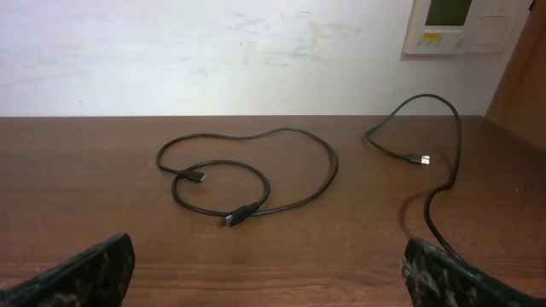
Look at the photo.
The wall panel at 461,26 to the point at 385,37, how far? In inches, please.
5.8 in

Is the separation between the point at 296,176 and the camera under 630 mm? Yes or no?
yes

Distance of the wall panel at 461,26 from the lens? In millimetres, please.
539 mm

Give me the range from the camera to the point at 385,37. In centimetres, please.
55.1 cm

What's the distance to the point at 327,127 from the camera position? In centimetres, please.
58.1 cm

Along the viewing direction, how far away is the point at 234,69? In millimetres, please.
570 mm

